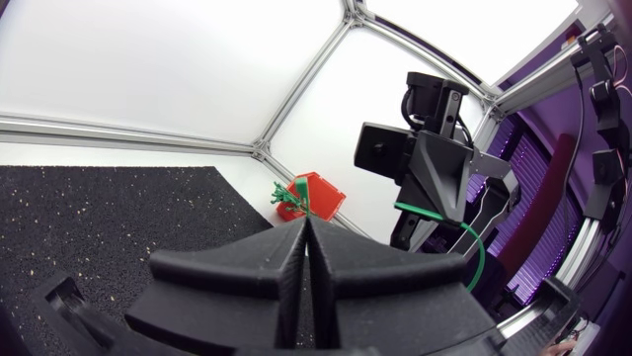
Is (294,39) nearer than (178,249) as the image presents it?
No

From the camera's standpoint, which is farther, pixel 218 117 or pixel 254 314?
pixel 218 117

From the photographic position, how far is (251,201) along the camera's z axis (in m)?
0.591

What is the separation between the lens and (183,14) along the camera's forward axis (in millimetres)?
348

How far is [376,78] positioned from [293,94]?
34.9cm

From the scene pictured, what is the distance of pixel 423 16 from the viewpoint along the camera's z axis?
1.871ft

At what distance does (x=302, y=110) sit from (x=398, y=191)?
0.507 meters

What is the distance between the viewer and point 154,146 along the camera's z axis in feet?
1.526

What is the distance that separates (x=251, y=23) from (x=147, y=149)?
0.430 meters

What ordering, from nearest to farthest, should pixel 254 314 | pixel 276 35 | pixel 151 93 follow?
pixel 254 314 < pixel 151 93 < pixel 276 35

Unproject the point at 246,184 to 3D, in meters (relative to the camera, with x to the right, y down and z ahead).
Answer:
(-0.184, 0.071, 0.668)

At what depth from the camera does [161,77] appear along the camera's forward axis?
41.6 centimetres

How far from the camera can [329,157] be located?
0.887 metres

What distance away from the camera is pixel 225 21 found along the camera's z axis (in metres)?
0.453

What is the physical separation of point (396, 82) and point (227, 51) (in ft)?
2.070

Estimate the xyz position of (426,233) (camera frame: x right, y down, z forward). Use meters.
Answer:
(0.448, 0.271, 0.724)

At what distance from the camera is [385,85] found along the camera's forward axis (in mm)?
814

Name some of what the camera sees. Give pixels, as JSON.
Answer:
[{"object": "tie", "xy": [482, 262]}]
